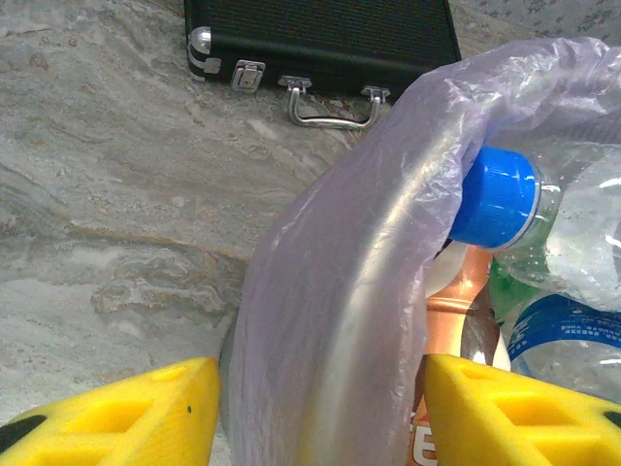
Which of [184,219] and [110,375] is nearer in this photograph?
[110,375]

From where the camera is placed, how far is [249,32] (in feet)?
1.097

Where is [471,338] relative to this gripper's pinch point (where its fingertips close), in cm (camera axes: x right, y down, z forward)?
(4.6, -0.3, 2.3)

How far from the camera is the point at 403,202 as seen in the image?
89 mm

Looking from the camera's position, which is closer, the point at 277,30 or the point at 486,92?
the point at 486,92

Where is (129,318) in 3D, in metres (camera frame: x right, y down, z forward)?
(-0.151, 0.069, 0.307)

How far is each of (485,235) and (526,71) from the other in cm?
4.8

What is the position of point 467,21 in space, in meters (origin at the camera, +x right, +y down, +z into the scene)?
(0.223, -0.311, 0.553)

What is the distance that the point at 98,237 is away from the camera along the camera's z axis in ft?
1.023

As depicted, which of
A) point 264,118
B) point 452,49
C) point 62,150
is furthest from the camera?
point 452,49

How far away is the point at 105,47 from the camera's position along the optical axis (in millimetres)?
349

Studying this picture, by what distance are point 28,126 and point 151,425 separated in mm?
348

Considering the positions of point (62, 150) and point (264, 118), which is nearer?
point (62, 150)

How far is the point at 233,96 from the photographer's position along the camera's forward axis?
0.386 meters

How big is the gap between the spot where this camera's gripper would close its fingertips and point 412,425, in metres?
0.036

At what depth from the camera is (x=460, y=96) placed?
0.306ft

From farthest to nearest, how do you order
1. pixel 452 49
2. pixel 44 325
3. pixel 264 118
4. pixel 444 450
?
pixel 452 49, pixel 264 118, pixel 44 325, pixel 444 450

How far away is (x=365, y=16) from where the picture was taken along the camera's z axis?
390mm

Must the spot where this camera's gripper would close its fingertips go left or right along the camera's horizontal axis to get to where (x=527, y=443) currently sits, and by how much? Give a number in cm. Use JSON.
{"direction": "right", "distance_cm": 2.9}

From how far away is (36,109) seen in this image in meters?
0.315

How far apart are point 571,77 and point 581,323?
0.297 ft

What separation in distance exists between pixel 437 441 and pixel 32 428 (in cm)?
7.8

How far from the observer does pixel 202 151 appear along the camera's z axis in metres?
0.361

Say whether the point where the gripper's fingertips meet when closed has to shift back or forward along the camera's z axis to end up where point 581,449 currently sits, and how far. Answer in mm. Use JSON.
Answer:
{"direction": "back", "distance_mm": 36}

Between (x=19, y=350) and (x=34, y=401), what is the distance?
38 mm

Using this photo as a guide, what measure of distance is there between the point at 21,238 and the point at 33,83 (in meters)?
0.134

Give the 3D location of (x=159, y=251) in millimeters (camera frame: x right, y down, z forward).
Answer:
(-134, 16, 327)
